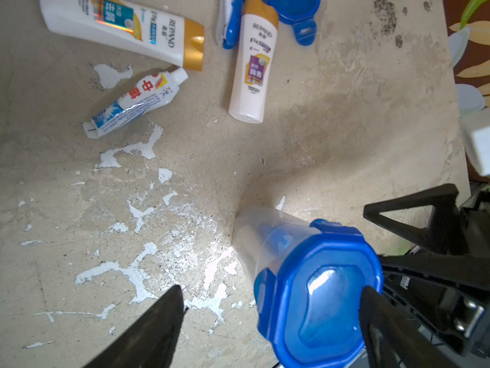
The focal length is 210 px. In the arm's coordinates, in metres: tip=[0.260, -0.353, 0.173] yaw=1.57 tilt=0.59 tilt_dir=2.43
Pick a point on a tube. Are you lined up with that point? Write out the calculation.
Tube: pixel (135, 102)
Going straight down, the gripper lands at: (216, 223)
Gap right in the image ≈ -0.074 m
Gap up in the image ≈ 0.116 m
Image right, in the arm's axes = (cos(yaw), sin(yaw)) = (cos(1.57), sin(1.57)) = (0.001, 1.000)
Image up, in the arm's axes = (-sin(yaw), cos(yaw)) = (-1.000, 0.001)
Move = gap right * image right + gap up * image up = -0.074 * (0.001, 1.000) + 0.116 * (-1.000, 0.001) = (-0.116, -0.074) m
Target = tip + move = (0.260, -0.353) + (-0.116, -0.074) = (0.144, -0.427) m
Distance to move = sqrt((-0.116)^2 + (-0.074)^2) = 0.138 m
Lined up (within 0.02 m)? 0.138 >= 0.02, so no
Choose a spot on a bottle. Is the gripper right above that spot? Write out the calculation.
Bottle: pixel (253, 73)
Going straight down, the gripper lands at: (216, 223)
Gap right in the image ≈ 0.035 m
Gap up in the image ≈ 0.154 m
Image right, in the arm's axes = (cos(yaw), sin(yaw)) = (cos(1.57), sin(1.57)) = (0.001, 1.000)
Image up, in the arm's axes = (-sin(yaw), cos(yaw)) = (-1.000, 0.001)
Move = gap right * image right + gap up * image up = 0.035 * (0.001, 1.000) + 0.154 * (-1.000, 0.001) = (-0.154, 0.035) m
Target = tip + move = (0.260, -0.353) + (-0.154, 0.035) = (0.106, -0.318) m
Distance to move = sqrt((-0.154)^2 + 0.035^2) = 0.158 m
Lined up (within 0.02 m)? 0.158 >= 0.02, so no
